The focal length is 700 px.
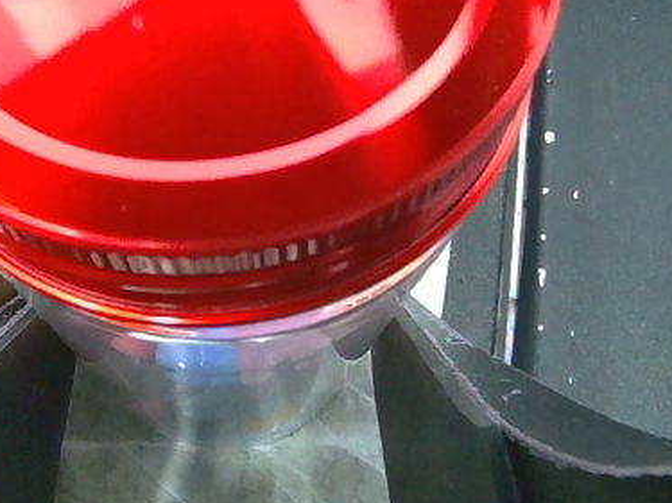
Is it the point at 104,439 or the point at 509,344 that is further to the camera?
the point at 509,344

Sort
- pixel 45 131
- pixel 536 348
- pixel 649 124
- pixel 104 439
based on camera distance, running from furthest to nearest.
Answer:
1. pixel 649 124
2. pixel 536 348
3. pixel 104 439
4. pixel 45 131

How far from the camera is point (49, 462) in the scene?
11.7 centimetres

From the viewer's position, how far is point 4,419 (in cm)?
9.6

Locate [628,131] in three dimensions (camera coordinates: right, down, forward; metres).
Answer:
(0.080, -0.033, 0.201)

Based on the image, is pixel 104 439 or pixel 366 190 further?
pixel 104 439

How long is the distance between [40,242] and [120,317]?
0.039ft

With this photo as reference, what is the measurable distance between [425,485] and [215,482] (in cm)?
6.6

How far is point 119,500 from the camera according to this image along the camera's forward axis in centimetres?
15.1

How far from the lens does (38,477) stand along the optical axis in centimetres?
11.2

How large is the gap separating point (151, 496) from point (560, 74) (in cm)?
15.7

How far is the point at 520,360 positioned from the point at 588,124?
0.072 m

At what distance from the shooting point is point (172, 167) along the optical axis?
0.052 metres

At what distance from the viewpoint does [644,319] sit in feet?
0.595

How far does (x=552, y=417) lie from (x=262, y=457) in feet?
0.293

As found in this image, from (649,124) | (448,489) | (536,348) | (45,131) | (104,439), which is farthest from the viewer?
(649,124)

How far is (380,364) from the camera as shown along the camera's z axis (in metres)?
0.141

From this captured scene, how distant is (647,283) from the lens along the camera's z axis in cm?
18.5

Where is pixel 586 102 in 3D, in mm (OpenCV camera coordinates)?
(70, -42, 204)

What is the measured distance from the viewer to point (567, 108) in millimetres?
203

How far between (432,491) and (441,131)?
0.205 ft

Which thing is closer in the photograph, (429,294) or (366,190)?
(366,190)

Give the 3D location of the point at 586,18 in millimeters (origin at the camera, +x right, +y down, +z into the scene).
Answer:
(75, -70, 215)
